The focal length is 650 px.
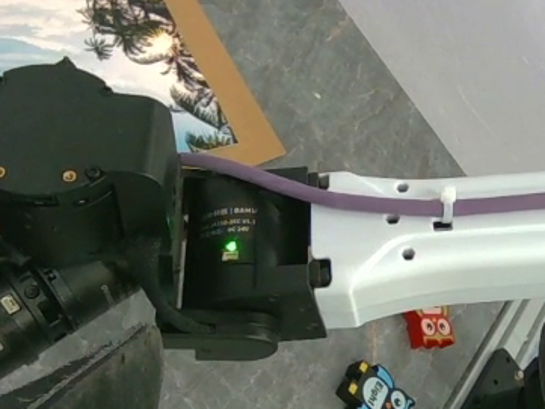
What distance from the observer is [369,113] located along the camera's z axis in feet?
2.495

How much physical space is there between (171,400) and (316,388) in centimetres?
13.3

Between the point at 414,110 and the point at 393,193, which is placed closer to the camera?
the point at 393,193

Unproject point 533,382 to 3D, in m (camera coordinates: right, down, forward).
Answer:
(0.240, 0.163, 0.565)

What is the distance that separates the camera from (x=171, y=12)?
2.112ft

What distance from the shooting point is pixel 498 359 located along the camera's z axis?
0.686 meters

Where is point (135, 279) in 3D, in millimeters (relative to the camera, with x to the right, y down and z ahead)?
(-54, 31, 271)

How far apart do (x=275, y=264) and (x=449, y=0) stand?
0.603 metres

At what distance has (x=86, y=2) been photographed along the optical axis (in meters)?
0.592

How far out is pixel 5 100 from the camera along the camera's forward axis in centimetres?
23.4

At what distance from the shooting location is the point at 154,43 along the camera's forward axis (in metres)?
0.616

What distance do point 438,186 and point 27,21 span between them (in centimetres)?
39.6

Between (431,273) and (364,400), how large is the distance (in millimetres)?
307

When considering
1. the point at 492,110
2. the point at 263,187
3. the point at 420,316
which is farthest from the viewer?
the point at 492,110

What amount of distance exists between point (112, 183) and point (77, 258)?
4.9 centimetres

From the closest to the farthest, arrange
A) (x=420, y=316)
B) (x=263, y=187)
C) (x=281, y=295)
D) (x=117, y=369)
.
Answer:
(x=117, y=369)
(x=281, y=295)
(x=263, y=187)
(x=420, y=316)

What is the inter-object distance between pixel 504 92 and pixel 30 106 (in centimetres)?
67.0

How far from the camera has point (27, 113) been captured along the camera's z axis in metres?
0.233

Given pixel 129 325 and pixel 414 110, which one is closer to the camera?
pixel 129 325

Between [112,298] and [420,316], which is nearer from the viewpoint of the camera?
[112,298]

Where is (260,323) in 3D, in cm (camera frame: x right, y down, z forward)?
(-0.5, 5.2, 28.3)

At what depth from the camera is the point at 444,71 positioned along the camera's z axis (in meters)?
0.821

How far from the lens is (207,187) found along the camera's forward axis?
30.4 centimetres
